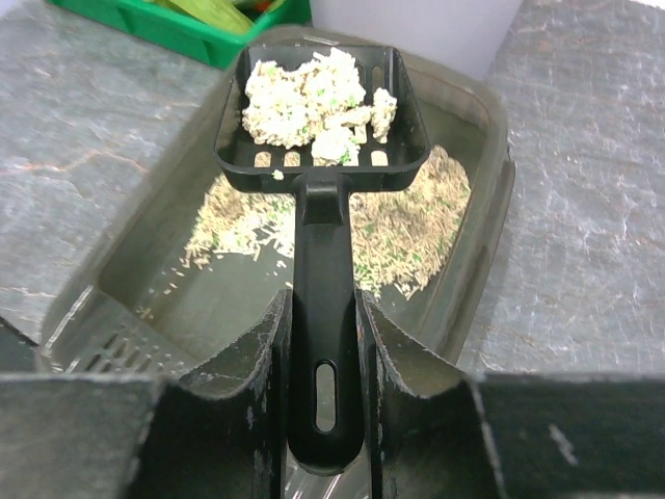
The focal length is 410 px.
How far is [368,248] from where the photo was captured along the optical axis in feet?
1.178

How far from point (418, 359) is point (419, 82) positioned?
0.949 ft

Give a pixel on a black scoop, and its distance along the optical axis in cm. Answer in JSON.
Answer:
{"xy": [321, 240], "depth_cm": 15.0}

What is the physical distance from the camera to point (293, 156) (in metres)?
0.215

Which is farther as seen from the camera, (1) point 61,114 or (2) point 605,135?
(1) point 61,114

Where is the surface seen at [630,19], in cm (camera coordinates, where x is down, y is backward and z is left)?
(-28.7, -50.0, -37.2)

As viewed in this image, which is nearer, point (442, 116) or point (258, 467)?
point (258, 467)

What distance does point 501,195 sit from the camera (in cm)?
30.0

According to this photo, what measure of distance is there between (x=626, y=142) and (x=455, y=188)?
0.648 feet

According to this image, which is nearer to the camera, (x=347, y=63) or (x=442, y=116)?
(x=347, y=63)

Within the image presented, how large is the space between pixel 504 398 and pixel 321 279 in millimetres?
108

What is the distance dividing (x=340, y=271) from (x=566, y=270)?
0.962 ft

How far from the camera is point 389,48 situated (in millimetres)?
239

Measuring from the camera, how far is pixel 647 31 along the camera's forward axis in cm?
48.9

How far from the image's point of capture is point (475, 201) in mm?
277

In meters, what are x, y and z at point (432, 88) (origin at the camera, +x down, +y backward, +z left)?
(-0.128, -0.321, -0.081)

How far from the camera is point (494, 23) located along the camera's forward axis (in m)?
0.347

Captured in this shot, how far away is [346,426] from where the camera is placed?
0.117m
